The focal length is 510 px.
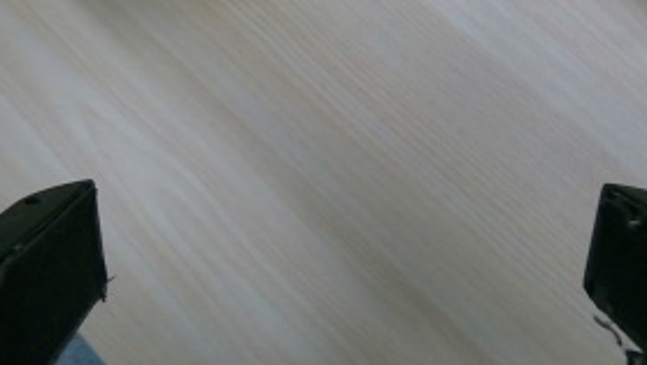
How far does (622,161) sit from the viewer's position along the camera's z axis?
18.0 cm

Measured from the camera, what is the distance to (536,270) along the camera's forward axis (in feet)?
0.595

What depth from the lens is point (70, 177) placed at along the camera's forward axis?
20.4cm

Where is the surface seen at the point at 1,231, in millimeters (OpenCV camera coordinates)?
(-47, 7, 71)

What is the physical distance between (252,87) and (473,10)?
3.47 inches

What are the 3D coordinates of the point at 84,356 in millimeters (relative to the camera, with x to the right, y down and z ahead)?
(-114, 83, 238)

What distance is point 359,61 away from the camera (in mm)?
193

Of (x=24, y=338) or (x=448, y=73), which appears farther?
(x=448, y=73)

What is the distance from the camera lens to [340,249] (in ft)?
0.622

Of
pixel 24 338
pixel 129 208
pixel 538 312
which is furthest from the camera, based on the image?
pixel 129 208

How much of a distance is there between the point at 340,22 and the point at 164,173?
0.092 m

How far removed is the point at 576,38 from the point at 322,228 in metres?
0.115

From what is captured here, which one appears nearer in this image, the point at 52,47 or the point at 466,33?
the point at 466,33

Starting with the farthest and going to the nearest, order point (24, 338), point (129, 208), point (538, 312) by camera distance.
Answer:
point (129, 208), point (538, 312), point (24, 338)

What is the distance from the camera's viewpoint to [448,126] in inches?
7.38

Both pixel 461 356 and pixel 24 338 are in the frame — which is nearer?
pixel 24 338

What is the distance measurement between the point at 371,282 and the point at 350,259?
11 mm

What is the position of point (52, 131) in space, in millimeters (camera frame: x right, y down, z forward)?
(-114, -22, 207)

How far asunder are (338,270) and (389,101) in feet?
0.217

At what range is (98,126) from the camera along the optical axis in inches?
8.04

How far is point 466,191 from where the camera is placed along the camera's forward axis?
0.608 feet

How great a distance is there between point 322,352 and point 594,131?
0.412 feet

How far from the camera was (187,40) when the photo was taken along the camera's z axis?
0.202 meters
